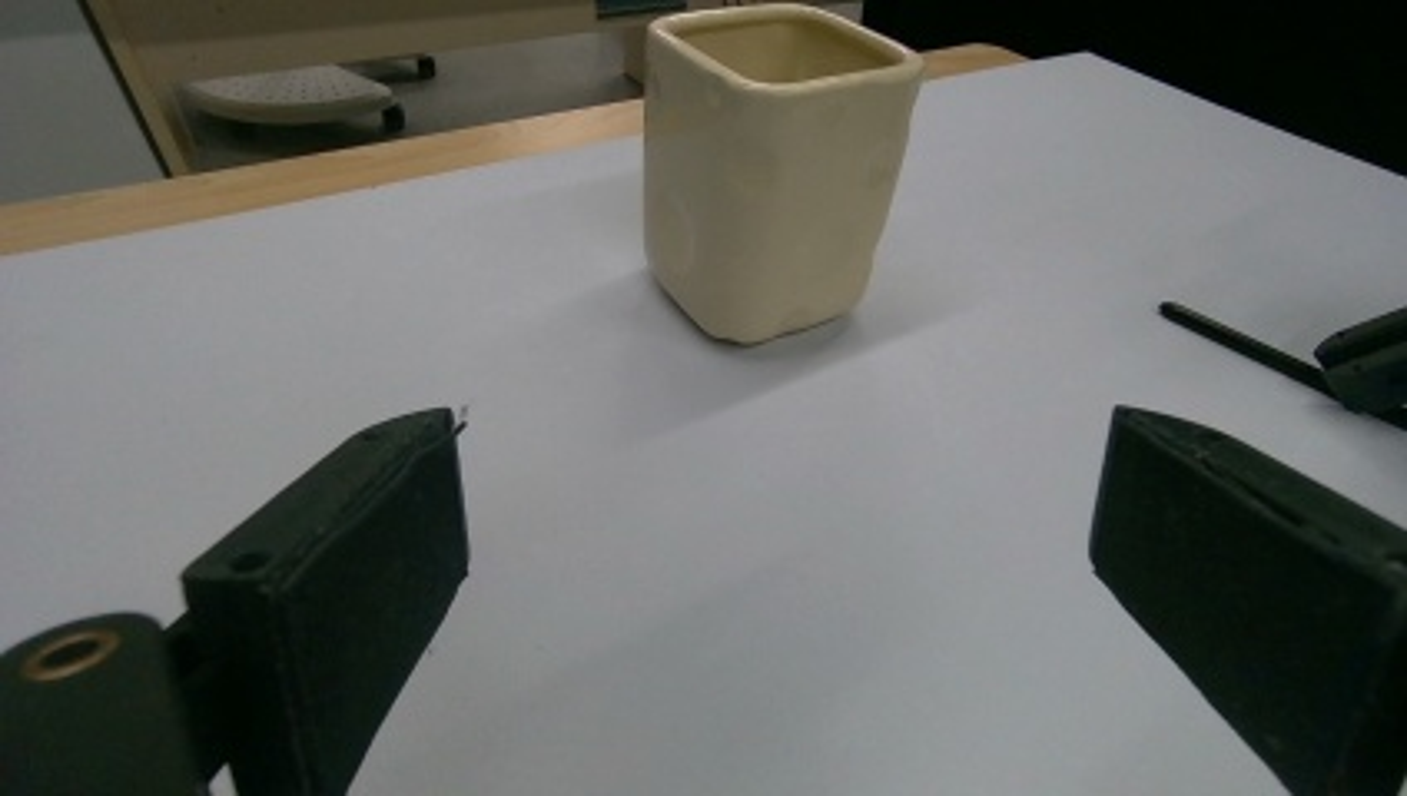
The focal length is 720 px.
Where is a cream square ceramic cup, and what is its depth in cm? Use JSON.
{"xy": [778, 87], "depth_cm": 21.9}
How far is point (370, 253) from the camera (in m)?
0.328
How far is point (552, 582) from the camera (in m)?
0.210
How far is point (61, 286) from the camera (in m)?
0.296
